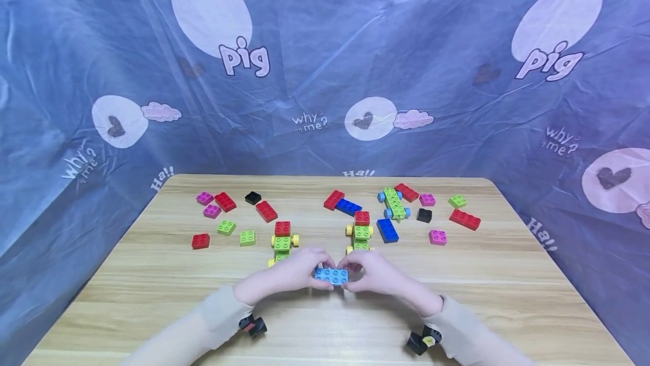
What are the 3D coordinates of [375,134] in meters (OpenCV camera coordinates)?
(0.144, -0.140, 0.604)

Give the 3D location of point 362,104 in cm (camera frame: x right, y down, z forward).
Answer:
(9.9, -20.1, 54.3)

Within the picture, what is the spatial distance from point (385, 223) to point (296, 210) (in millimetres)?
232

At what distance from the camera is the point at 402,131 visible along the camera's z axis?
0.601 m

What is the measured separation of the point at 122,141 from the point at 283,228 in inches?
17.67

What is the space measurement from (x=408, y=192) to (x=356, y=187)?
14.2cm

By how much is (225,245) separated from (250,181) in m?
0.231

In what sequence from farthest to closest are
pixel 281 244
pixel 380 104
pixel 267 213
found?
pixel 267 213 → pixel 380 104 → pixel 281 244

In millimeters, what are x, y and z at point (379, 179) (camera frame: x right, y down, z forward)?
(180, -12, 715)

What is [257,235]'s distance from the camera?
0.576 m

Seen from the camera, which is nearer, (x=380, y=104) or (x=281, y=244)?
(x=281, y=244)

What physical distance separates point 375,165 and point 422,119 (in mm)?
187

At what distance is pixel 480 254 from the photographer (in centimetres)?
52.9

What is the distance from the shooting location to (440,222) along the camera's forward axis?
0.592 m

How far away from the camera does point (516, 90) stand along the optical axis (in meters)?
0.521

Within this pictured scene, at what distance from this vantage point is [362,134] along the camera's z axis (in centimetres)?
60.4

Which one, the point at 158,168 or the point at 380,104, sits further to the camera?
the point at 158,168

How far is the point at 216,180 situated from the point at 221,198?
0.102 m

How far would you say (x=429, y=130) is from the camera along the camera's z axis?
0.595 m

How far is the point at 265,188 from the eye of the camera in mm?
688

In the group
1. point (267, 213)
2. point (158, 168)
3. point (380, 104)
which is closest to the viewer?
point (380, 104)

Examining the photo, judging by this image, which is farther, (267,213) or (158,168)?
(158,168)

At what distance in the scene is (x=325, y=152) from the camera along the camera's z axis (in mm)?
660
